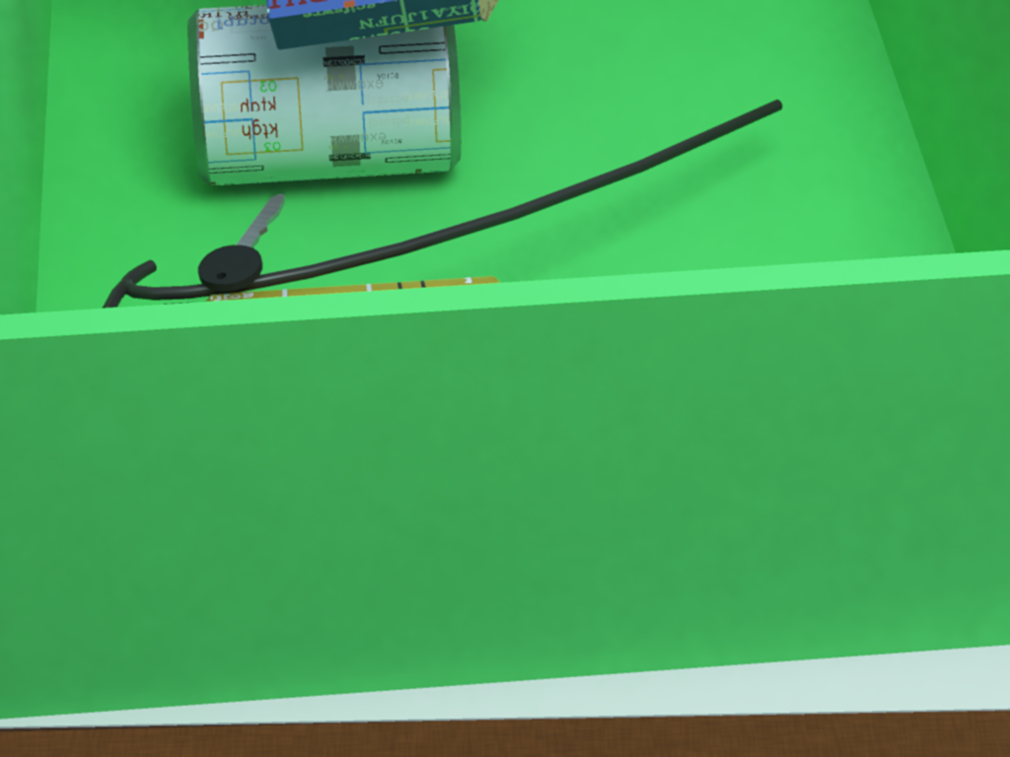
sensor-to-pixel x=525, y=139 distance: 122.5 cm.
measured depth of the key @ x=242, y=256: 105.8 cm.
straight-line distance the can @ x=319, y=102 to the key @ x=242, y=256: 11.9 cm.
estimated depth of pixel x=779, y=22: 129.2 cm.
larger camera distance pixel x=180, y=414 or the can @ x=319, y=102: The can @ x=319, y=102.
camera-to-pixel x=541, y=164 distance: 121.1 cm.
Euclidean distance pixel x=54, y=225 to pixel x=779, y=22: 34.7 cm.
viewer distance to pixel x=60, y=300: 114.4 cm.
